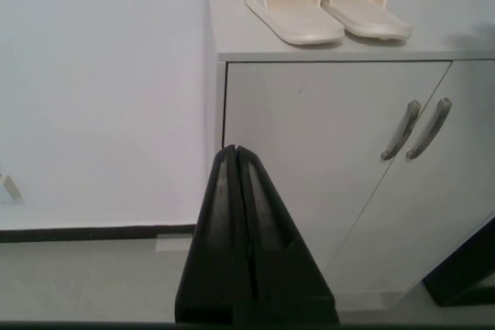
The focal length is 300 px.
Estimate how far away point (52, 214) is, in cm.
70.9
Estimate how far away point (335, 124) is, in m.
0.297
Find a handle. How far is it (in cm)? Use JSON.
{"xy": [409, 120], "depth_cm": 29.2}
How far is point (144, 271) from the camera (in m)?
0.736
